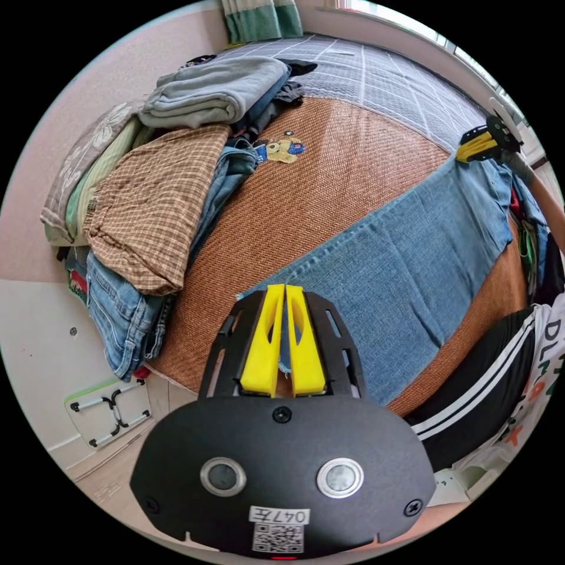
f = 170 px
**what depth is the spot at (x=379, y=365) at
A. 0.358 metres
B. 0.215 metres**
A

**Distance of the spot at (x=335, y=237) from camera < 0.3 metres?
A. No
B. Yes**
A

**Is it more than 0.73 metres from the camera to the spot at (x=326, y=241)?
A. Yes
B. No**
B

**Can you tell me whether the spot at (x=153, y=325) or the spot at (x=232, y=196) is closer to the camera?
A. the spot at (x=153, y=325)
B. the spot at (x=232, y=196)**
A

